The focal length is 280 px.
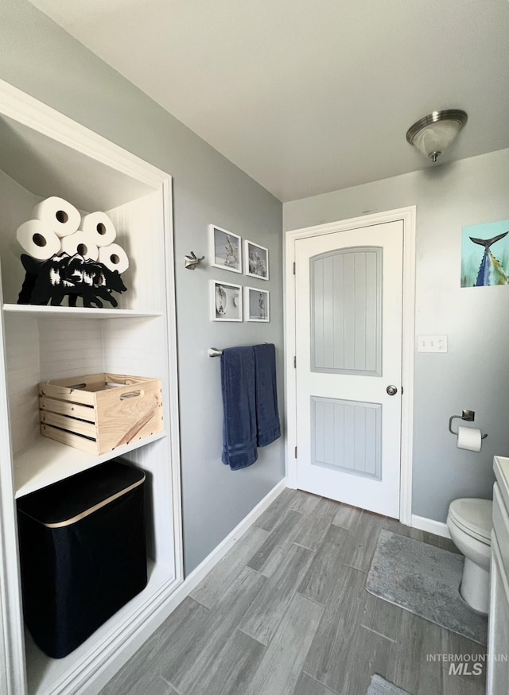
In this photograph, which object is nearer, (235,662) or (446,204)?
(235,662)

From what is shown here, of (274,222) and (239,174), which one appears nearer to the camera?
(239,174)

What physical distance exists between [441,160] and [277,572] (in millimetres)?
2533

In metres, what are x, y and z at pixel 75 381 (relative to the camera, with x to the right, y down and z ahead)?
(-0.87, 0.16, 1.38)

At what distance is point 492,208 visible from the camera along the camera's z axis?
1.60 metres

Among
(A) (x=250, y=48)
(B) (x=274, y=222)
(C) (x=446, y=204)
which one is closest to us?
(A) (x=250, y=48)

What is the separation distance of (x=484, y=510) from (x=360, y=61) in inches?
81.8

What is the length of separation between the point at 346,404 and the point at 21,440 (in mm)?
1861

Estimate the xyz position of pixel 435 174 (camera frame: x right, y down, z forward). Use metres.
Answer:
(1.10, -1.05, 1.73)

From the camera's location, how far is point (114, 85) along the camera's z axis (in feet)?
3.57

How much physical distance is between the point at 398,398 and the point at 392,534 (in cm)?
87

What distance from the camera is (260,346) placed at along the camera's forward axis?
186 cm

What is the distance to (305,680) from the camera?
42.8 inches

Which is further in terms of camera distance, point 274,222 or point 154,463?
point 274,222

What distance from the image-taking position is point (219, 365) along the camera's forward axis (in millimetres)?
1611

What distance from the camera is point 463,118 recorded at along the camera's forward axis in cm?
131

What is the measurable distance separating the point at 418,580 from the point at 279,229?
7.72 feet

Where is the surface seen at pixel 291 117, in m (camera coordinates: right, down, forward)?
(0.17, -1.07, 1.33)

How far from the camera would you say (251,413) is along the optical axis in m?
1.75

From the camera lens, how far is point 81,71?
990 mm

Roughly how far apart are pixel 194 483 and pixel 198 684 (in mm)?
700

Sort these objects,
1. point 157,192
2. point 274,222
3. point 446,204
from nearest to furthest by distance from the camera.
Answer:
point 157,192
point 446,204
point 274,222

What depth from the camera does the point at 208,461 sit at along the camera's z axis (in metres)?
1.56
